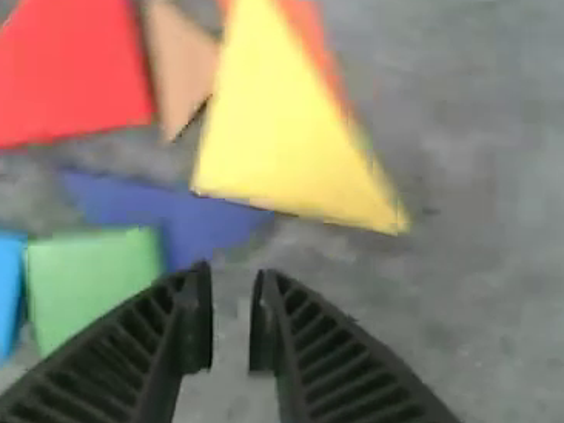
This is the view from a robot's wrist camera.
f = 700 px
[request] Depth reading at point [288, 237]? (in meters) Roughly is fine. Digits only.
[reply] 0.22
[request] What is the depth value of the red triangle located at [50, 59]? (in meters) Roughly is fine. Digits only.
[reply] 0.19
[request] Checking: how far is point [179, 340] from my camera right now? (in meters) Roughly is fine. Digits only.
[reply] 0.12
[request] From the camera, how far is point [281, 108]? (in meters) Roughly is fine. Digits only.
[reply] 0.21
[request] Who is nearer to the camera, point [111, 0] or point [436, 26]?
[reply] point [111, 0]
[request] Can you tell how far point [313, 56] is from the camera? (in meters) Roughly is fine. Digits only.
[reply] 0.22
